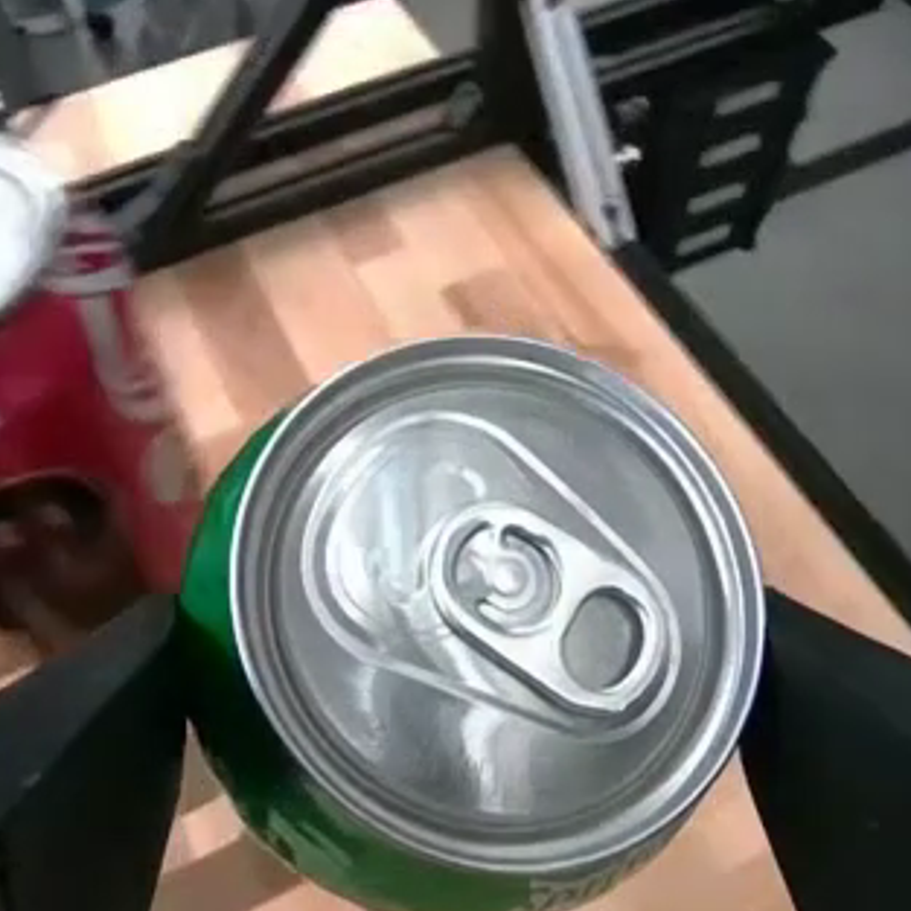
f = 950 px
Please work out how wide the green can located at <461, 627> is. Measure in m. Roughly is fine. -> 0.06
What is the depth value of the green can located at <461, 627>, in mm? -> 92
